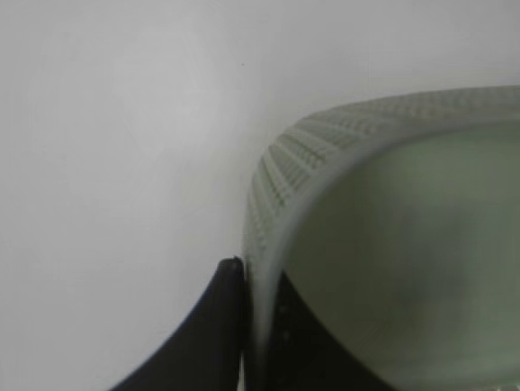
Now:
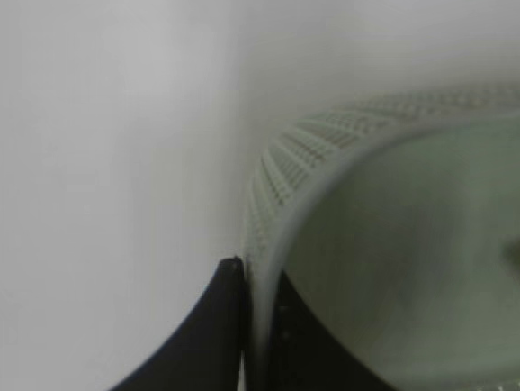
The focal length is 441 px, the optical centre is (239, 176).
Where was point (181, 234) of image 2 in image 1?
[57, 350]
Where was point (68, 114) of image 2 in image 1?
out of view
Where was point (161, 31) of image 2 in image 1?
[27, 201]
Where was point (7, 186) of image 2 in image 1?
out of view
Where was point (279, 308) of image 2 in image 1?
on the gripper
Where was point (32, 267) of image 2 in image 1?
out of view
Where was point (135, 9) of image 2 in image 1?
[7, 187]
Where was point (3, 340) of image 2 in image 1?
out of view
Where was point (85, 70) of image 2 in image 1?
out of view
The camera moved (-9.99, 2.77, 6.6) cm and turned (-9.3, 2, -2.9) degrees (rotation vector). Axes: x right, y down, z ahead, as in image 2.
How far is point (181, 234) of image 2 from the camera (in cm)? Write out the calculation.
Same point in image 1: (57, 350)
Lens distortion: small
Corrected for the turn = (57, 350) rotated by (9.3, -2, 2.9) degrees = (41, 264)
Parallax in x = 41 − 181 = -140 px
Pixels from centre = 41 − 239 = -198 px
Depth = (focal length × move right − pixels from centre × move ahead) / parallax = (441 × (-9.99) − (-198) × 6.6) / (-140) = (-4405.59 − (-1306.8)) / (-140) = -3098.79 / (-140) = 22.1 cm
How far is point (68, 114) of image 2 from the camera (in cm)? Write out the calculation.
Same point in image 1: out of view, so can't triangulate
Depth ≈ 19.9 cm
